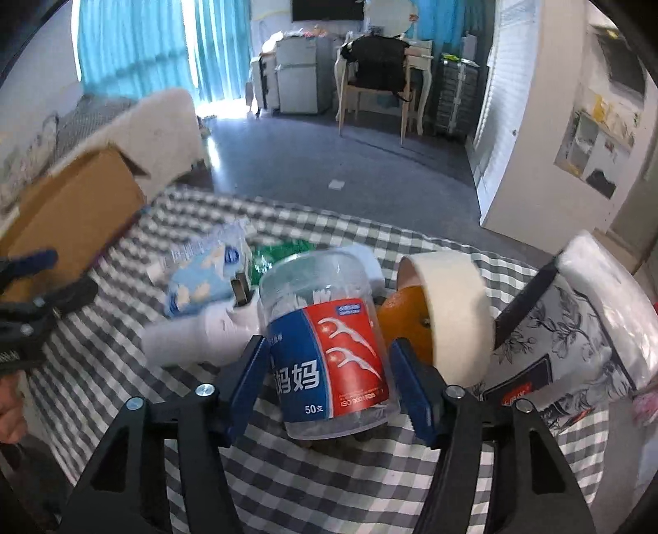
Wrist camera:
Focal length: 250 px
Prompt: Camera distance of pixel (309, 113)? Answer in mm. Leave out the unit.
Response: 1998

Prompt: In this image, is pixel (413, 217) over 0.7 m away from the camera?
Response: Yep.

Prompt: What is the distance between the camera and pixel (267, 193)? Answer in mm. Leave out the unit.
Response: 1176

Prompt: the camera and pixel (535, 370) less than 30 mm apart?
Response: Nope.

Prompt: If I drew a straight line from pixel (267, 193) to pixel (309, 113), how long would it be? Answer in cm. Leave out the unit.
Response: 136.9

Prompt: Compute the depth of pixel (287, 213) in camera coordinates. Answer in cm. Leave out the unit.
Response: 24.7

